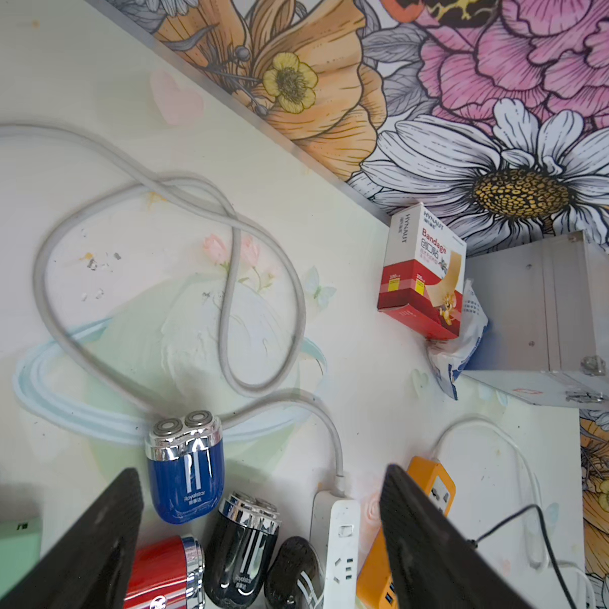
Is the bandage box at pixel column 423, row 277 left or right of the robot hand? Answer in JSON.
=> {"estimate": "right"}
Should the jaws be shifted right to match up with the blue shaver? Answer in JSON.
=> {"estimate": false}
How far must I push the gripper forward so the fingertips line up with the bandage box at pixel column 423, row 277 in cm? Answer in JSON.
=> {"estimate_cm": 31.6}
